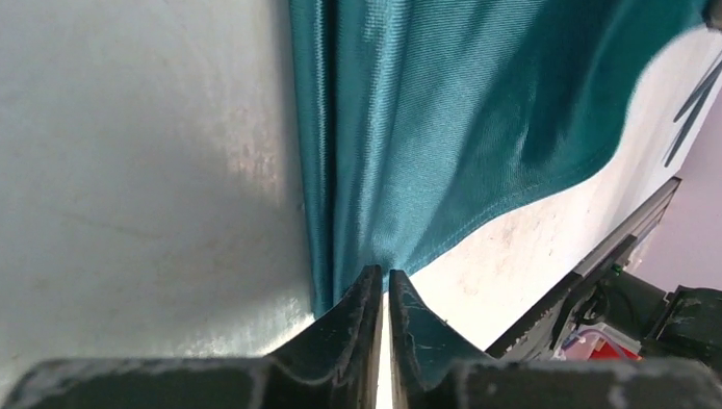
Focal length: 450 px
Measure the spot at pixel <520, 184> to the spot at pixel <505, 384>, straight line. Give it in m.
0.188 meters.
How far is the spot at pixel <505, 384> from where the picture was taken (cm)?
3.2 centimeters.
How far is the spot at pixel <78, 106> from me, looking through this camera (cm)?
7.3 centimeters.
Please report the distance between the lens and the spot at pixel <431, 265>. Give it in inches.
7.3 inches.
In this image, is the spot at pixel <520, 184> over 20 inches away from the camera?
No.
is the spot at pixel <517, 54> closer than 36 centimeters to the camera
Yes.
